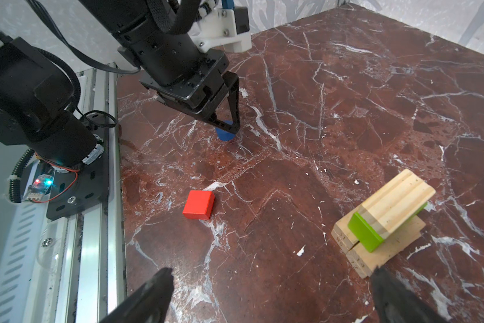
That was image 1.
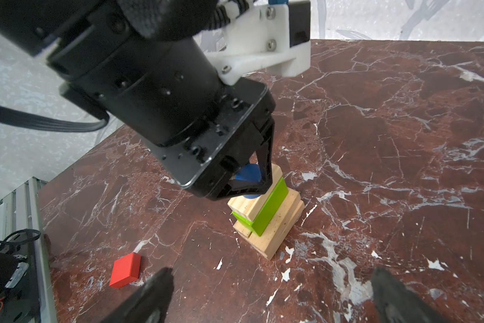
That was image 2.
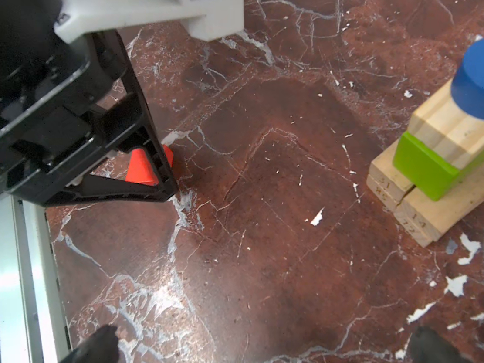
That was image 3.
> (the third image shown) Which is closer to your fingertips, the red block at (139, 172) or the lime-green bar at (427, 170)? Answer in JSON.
{"result": "lime-green bar"}
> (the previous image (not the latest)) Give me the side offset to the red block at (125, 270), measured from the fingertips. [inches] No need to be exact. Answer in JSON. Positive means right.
{"right_in": -7}
